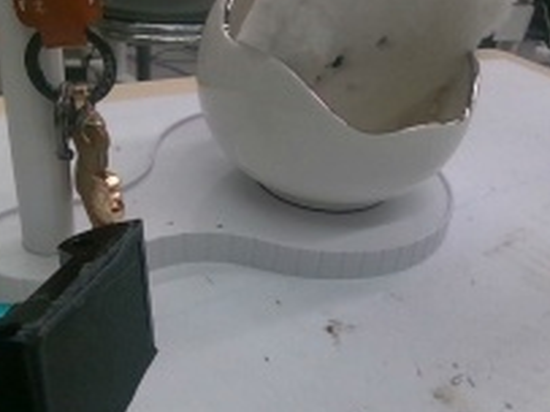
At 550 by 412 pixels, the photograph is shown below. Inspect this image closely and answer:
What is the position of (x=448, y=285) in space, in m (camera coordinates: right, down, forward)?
(0.084, 0.039, 0.278)

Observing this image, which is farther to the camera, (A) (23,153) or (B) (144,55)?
(B) (144,55)

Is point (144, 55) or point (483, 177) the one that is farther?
point (144, 55)

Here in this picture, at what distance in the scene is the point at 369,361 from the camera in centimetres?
22.6

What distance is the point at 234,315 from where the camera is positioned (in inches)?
9.47

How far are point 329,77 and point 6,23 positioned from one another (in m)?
0.135

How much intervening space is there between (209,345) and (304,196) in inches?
3.51

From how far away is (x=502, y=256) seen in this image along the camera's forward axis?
308 millimetres

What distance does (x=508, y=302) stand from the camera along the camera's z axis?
0.273 m

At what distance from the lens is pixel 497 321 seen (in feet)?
0.850

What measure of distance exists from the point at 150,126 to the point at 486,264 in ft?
0.732

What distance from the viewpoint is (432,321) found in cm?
25.3

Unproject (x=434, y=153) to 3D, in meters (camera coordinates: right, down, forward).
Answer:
(0.073, -0.024, 0.267)

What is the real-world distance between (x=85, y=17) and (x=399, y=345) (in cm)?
16.6

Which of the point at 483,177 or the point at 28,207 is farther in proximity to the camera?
the point at 483,177

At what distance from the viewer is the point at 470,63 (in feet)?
0.943

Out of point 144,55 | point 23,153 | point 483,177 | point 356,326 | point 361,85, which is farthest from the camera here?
point 144,55

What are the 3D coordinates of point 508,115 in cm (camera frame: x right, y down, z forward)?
(20.7, -8.0, 51.4)

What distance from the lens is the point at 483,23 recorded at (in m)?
0.272

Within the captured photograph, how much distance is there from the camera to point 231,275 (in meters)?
0.263

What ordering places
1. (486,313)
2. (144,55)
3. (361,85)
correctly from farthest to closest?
(144,55) → (361,85) → (486,313)

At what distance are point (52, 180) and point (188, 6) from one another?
3.634ft

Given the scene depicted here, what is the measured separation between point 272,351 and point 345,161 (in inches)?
3.40
